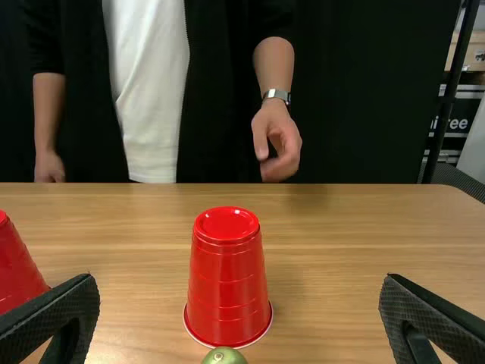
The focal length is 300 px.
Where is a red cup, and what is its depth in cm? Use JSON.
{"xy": [228, 312], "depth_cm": 27.3}
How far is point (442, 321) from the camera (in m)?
0.065
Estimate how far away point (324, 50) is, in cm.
73.0
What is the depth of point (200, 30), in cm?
55.4
